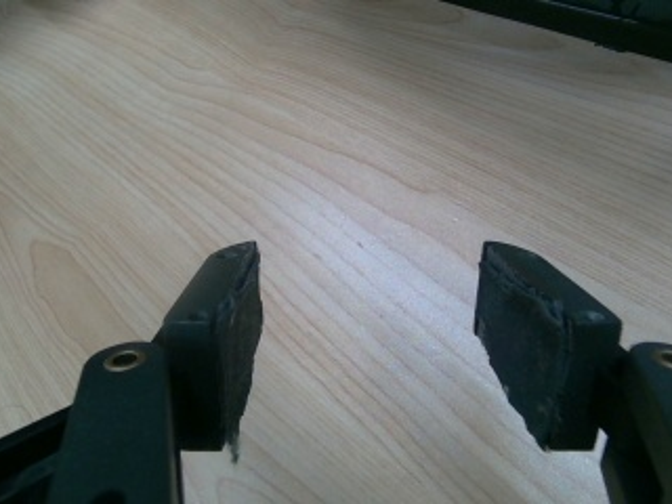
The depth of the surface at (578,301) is 3 inches.
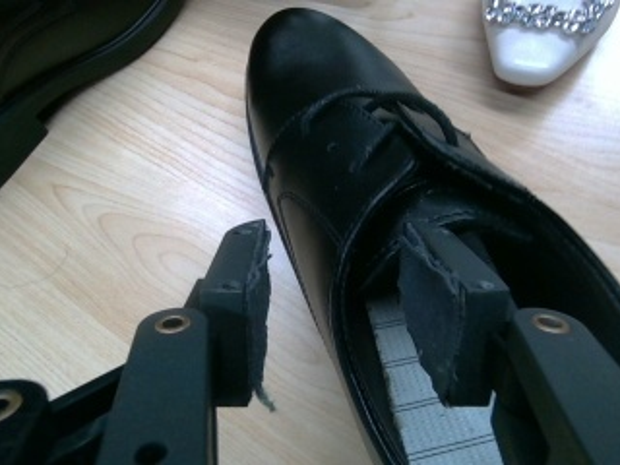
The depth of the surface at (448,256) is 3 inches.
